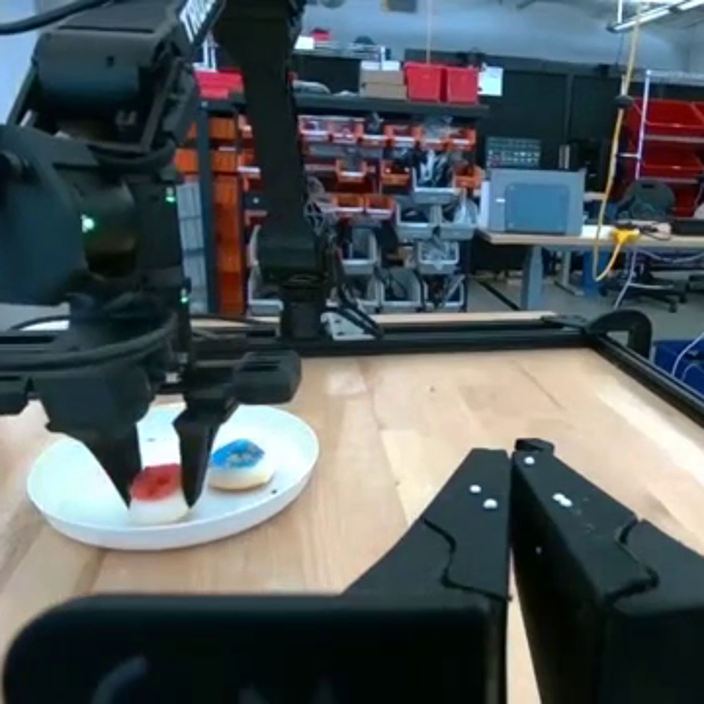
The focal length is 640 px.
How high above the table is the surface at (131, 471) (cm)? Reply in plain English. It's 4.1 centimeters up.
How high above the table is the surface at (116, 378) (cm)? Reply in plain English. It's 12.9 centimeters up.
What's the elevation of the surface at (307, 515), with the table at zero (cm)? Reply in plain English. It's 0.0 centimeters up.
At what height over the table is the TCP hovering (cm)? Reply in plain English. The tips are 19.1 centimeters up.
